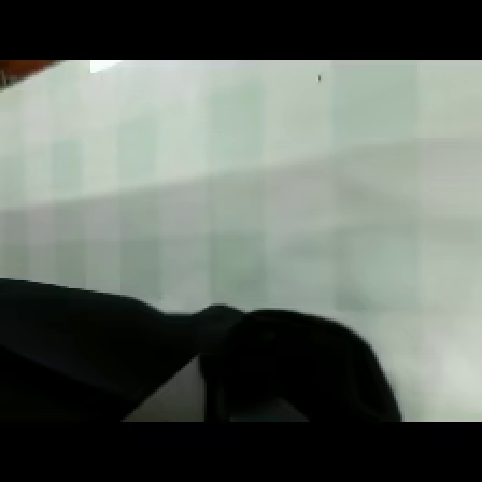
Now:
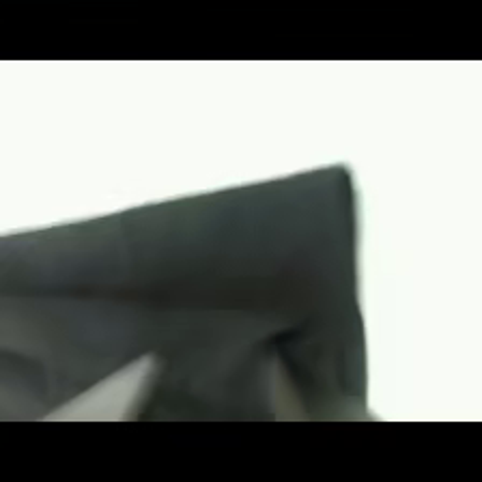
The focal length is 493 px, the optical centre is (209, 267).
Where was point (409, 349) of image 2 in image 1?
out of view
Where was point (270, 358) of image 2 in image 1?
moved
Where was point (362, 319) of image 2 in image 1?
out of view
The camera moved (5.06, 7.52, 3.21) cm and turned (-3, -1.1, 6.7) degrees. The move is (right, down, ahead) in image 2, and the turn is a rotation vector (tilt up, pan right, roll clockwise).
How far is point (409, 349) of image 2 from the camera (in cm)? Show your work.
In image 1: out of view, so can't triangulate
Estimated depth: about 17.5 cm
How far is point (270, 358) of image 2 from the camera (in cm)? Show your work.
In image 1: it moved, so can't triangulate
Estimated depth: about 18.6 cm
